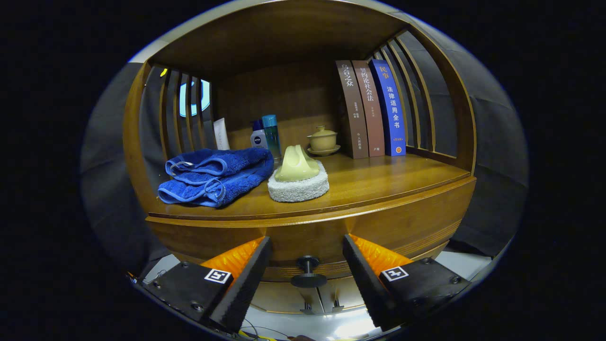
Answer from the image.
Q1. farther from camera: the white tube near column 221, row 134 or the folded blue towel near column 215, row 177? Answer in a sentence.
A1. That's the white tube.

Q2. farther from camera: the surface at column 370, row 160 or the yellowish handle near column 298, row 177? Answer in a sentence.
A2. That's the surface at column 370, row 160.

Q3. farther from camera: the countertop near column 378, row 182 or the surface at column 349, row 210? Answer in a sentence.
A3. That's the countertop near column 378, row 182.

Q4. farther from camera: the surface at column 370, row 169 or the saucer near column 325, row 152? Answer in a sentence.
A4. That's the saucer near column 325, row 152.

